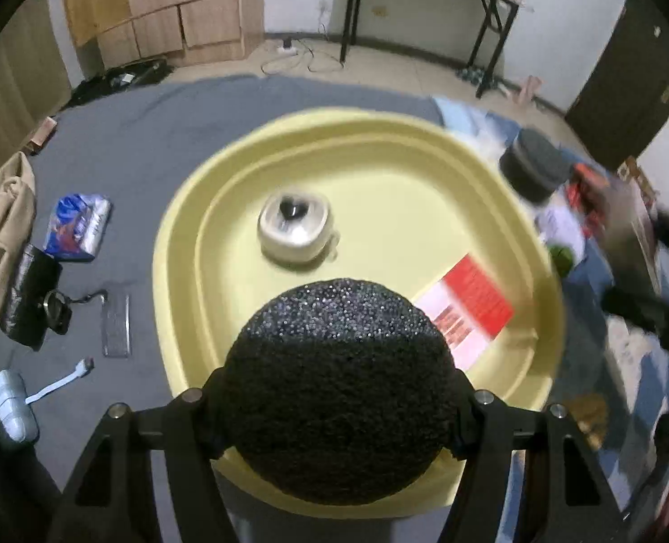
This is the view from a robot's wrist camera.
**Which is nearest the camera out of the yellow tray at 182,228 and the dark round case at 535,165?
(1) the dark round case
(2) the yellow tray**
2

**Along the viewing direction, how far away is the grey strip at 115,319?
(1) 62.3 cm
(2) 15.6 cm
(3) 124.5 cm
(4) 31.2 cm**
2

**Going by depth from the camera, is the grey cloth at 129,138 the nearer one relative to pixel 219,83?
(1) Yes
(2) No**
1

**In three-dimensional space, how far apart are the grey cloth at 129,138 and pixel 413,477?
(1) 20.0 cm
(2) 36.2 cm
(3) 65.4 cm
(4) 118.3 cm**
2

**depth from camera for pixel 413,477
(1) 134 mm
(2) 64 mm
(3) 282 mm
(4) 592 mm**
2

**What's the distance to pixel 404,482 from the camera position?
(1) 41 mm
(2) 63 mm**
2

